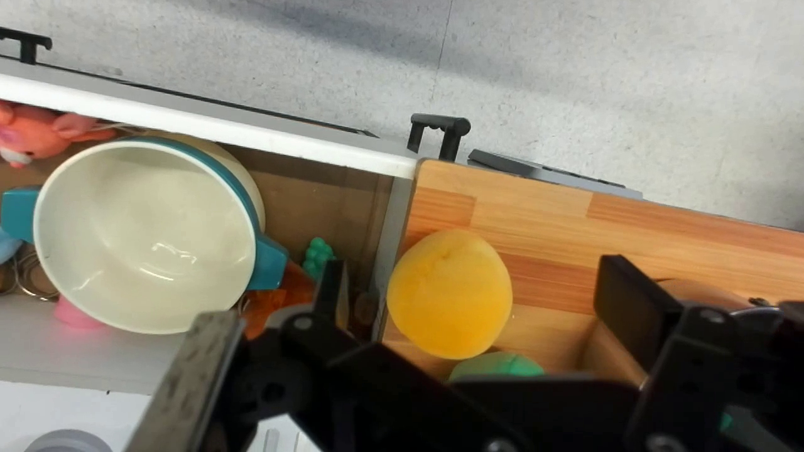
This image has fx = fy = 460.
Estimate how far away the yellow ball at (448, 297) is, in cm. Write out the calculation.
Real span ≈ 6.1 cm
Endpoints: (414, 343), (489, 244)
Span in pixels = √((489 - 414)² + (343 - 244)²) = 124 px
Distance from the camera = focal length · real span / span in pixels = 460 · 6.1 / 124 = 22.6 cm
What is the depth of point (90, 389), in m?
0.262
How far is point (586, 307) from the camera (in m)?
0.294
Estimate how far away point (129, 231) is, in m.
0.322
